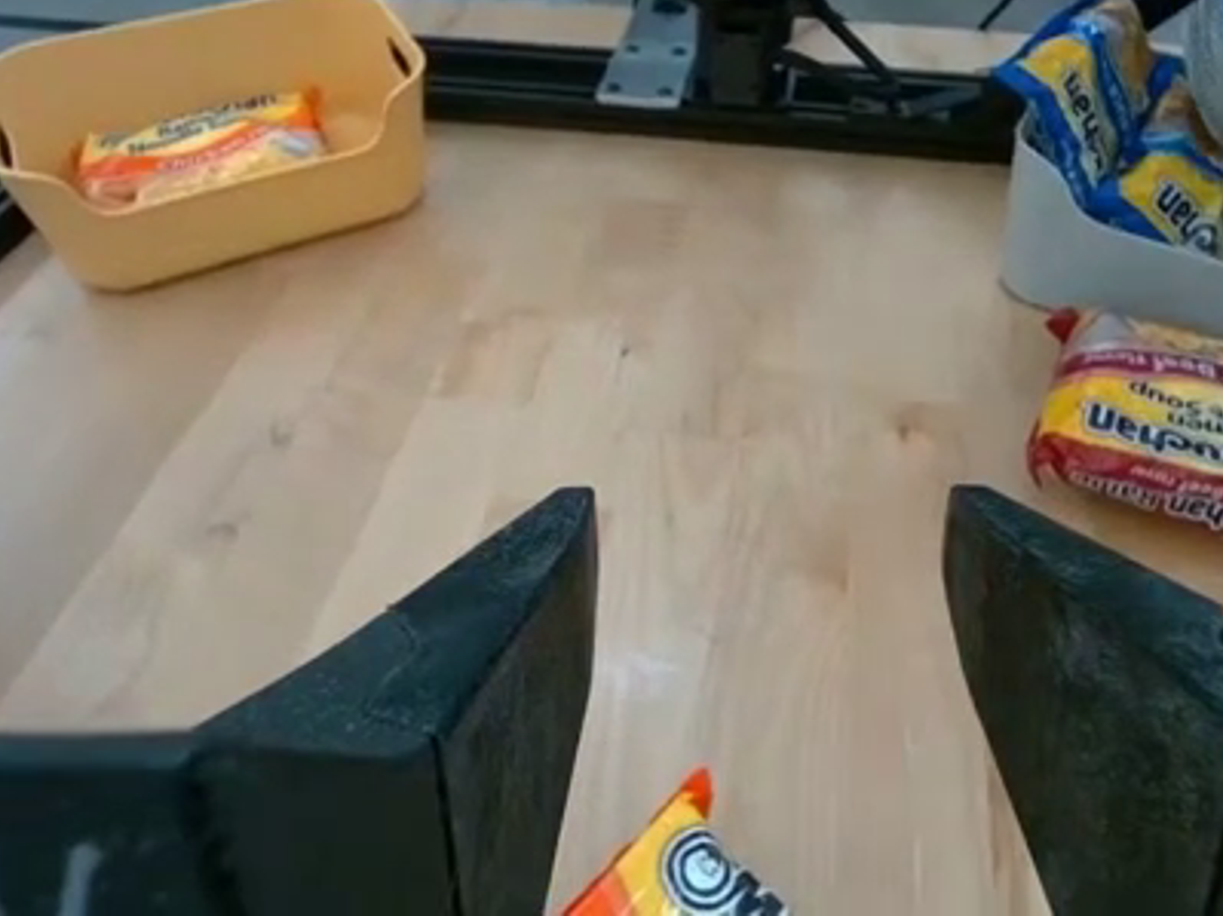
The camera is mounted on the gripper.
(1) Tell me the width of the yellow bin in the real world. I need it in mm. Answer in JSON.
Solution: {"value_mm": 187}
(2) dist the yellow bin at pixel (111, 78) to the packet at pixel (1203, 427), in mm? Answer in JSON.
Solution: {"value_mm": 554}
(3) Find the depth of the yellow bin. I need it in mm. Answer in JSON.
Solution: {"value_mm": 527}
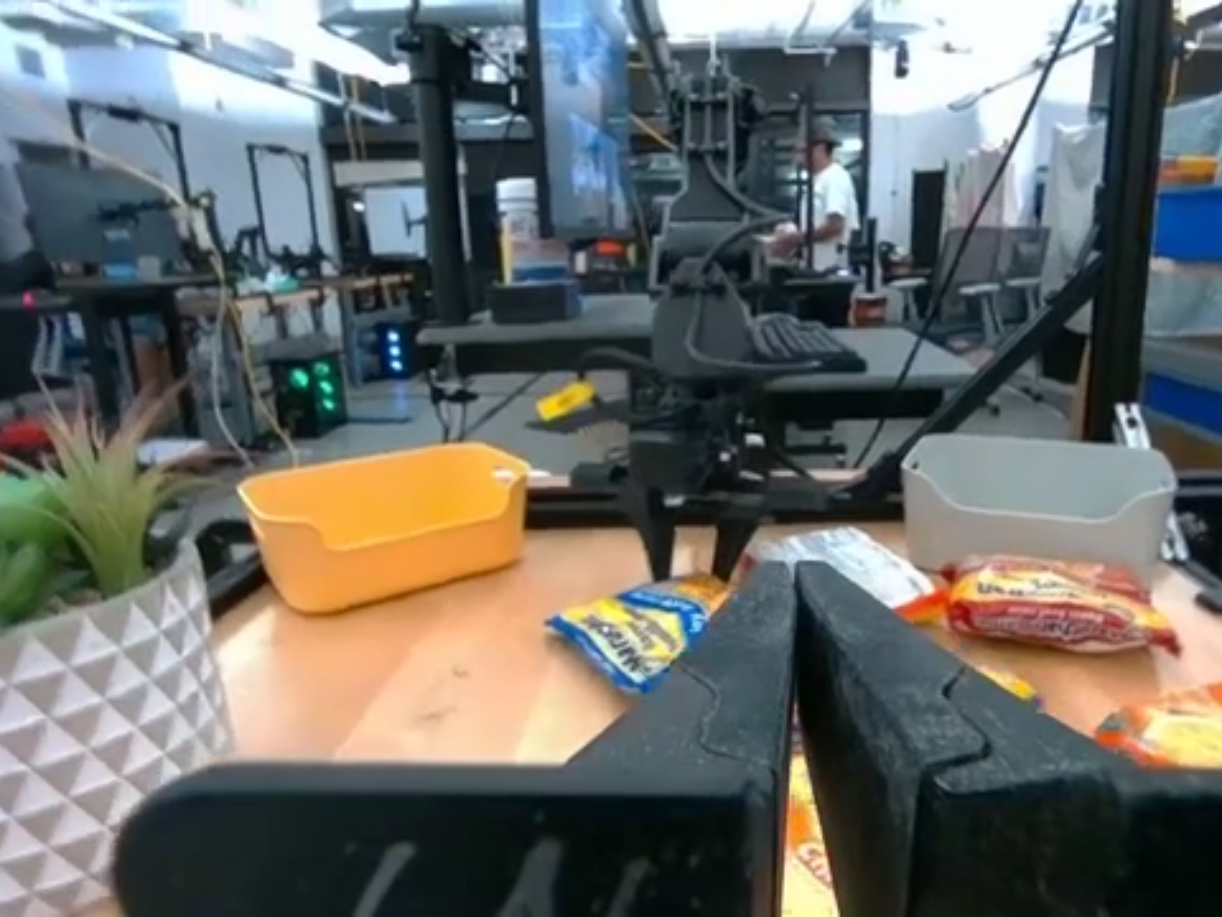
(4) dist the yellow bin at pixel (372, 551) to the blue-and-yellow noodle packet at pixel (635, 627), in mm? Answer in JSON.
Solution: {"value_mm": 212}
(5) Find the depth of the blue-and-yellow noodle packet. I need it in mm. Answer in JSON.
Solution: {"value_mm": 513}
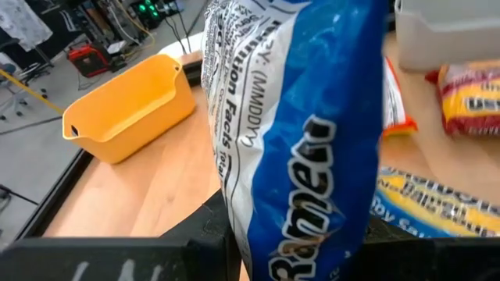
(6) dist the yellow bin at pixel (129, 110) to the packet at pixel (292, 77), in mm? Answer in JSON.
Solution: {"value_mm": 492}
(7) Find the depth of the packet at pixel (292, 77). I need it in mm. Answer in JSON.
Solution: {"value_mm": 52}
